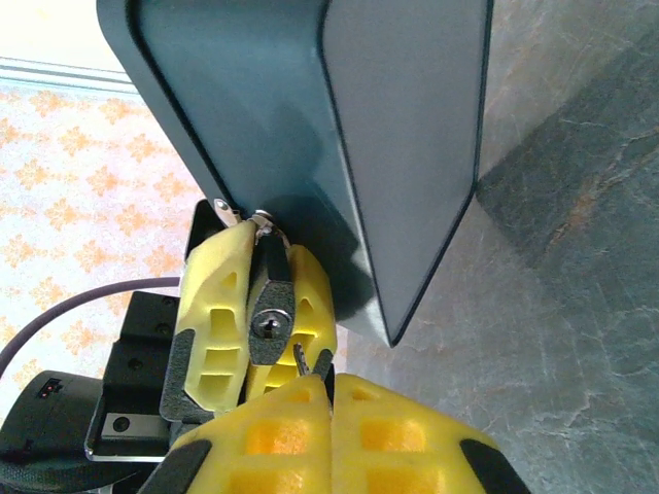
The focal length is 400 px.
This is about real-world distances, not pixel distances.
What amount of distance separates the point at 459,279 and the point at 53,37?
765 mm

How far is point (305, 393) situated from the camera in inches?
3.19

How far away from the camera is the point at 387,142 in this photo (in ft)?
0.396

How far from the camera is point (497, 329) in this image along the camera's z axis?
0.217m

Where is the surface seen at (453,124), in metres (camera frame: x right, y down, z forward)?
(0.051, -0.051, 0.172)

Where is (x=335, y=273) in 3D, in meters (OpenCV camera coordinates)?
(0.001, 0.011, 0.156)

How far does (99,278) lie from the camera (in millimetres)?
715

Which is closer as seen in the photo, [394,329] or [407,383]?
[394,329]

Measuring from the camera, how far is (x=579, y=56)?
0.556 ft

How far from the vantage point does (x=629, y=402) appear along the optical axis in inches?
5.24

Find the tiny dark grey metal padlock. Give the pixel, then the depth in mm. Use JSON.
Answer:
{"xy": [270, 310], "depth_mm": 120}

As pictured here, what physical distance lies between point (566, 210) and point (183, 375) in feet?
0.537

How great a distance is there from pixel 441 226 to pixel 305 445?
15.6cm

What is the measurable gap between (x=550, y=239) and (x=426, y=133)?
81 millimetres

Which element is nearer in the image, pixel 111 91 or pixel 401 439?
pixel 401 439

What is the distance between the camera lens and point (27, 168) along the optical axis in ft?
2.383

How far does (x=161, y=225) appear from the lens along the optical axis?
2.444 feet
